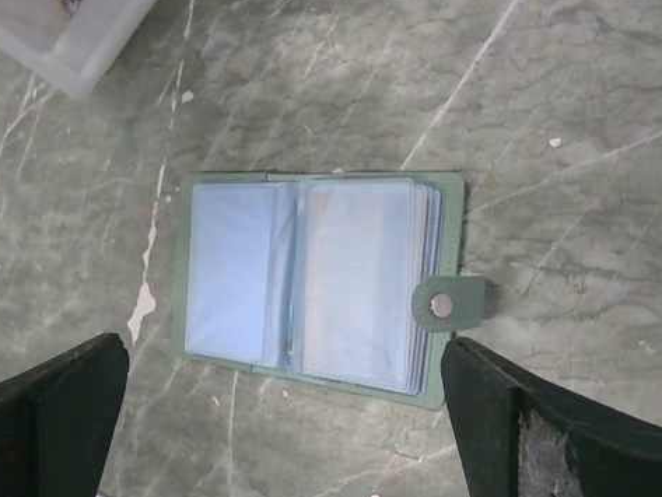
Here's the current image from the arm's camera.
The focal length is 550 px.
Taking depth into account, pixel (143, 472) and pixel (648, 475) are 32.3cm apart.
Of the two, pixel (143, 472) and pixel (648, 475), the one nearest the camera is pixel (648, 475).
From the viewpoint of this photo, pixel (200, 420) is 30.5cm away.
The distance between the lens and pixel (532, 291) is 23.1cm.
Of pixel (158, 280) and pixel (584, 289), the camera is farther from pixel (158, 280).
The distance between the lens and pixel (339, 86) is 27.7cm.
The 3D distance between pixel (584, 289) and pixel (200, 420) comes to 21.0cm.
